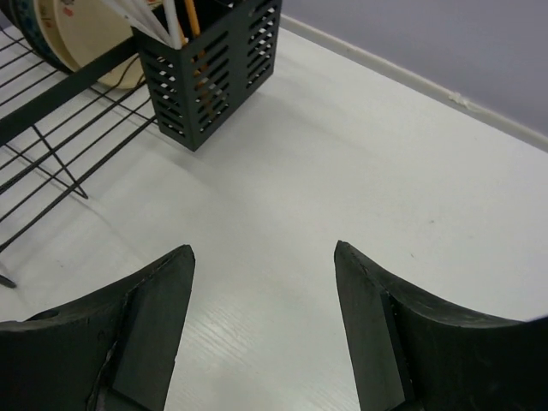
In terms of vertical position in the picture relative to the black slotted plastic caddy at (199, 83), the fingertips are further down.
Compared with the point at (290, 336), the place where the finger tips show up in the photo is higher.
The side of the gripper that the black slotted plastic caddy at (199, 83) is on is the left.
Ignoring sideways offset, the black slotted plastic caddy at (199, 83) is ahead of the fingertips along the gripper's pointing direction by 19.1 cm.
